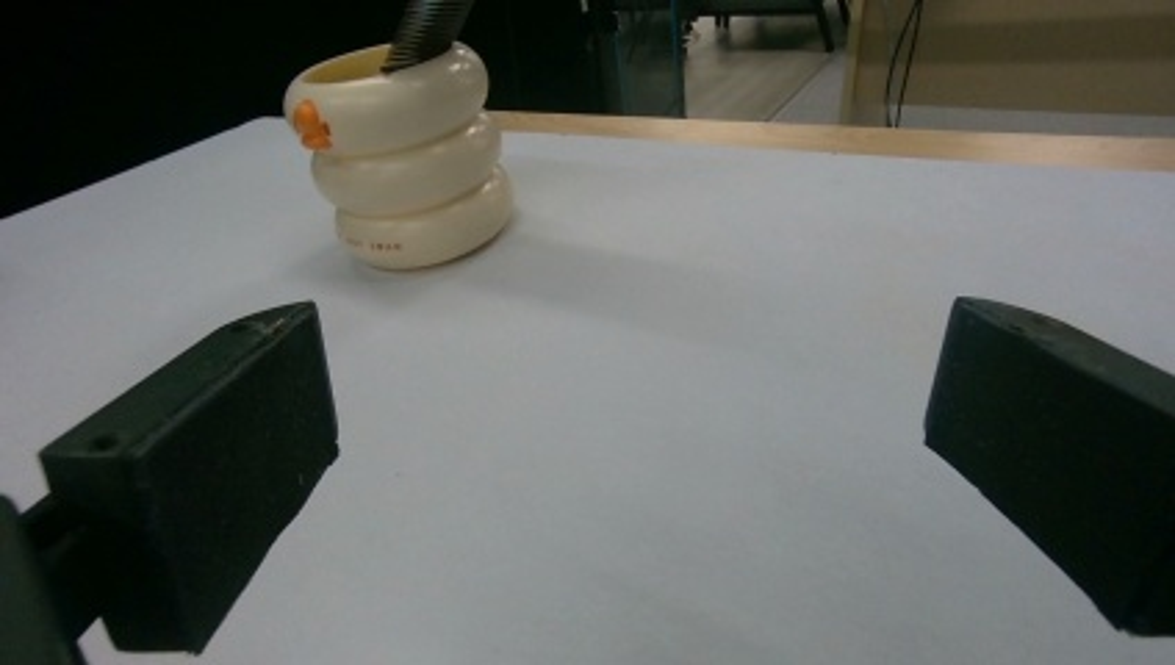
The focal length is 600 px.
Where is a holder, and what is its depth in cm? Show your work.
Pixel: (403, 156)
Endpoints: (312, 175), (499, 134)
Apparent size = √((499 − 312)² + (175 − 134)²) = 191 px
Actual size ≈ 9.7 cm
Distance = focal length × actual size ÷ apparent size = 600 × 9.7 ÷ 191 = 30.5 cm
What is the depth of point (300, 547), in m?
0.194
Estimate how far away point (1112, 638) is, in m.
0.139
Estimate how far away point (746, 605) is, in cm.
15.8
